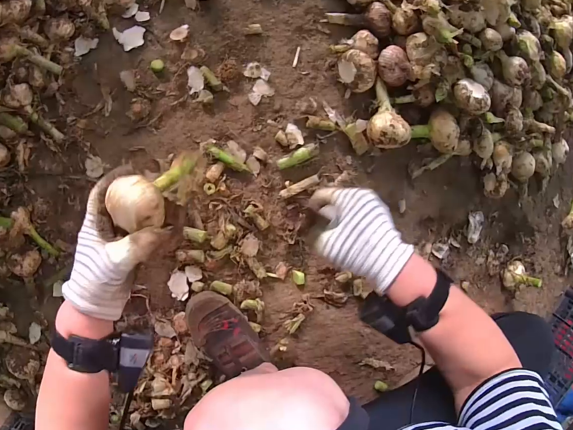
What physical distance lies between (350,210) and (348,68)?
0.738ft

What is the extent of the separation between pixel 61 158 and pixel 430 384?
68.7 cm

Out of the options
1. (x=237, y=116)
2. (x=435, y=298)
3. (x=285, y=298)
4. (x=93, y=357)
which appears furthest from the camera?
(x=285, y=298)

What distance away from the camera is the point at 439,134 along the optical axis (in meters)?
0.423

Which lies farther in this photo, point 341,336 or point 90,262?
point 341,336

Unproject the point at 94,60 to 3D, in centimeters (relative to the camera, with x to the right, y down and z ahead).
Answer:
(-27.2, -23.8, 36.3)

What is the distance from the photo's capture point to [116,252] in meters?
0.236

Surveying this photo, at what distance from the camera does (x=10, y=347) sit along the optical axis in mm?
424

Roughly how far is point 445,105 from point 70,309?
1.799 feet

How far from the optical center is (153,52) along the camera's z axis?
0.381 metres

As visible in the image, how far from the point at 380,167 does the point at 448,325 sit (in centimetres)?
27.2

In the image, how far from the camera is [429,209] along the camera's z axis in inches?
20.36

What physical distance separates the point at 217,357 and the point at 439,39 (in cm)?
55.1

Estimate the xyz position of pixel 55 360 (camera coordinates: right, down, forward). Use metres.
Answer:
(-0.214, 0.141, 0.216)

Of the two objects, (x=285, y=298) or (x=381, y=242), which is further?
(x=285, y=298)

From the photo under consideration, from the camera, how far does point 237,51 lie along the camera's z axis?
412 mm

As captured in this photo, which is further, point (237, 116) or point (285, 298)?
point (285, 298)

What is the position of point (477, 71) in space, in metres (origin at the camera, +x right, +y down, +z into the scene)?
(0.292, -0.207, 0.365)

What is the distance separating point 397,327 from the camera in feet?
1.038

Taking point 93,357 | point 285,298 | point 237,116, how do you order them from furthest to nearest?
point 285,298 → point 237,116 → point 93,357

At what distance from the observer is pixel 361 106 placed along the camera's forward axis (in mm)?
444

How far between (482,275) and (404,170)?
33.4cm

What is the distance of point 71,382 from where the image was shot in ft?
0.686
